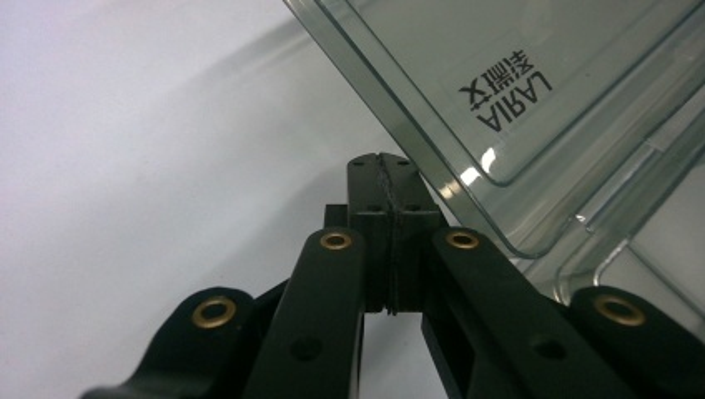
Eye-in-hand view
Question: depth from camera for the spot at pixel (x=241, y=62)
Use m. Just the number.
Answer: 0.134

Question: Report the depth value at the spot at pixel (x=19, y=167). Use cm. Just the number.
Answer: 11.3

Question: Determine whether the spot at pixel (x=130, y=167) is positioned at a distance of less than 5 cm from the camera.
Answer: no

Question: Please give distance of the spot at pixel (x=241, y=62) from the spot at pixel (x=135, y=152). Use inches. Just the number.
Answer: 1.9

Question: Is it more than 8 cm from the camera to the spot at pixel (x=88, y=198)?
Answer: yes

